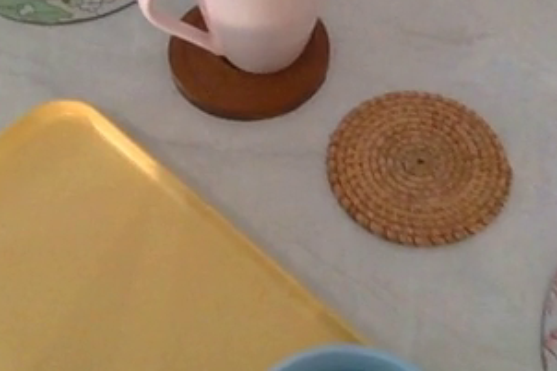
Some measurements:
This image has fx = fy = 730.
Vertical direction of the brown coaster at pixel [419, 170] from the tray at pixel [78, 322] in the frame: up
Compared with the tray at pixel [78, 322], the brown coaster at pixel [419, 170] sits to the right in the photo.
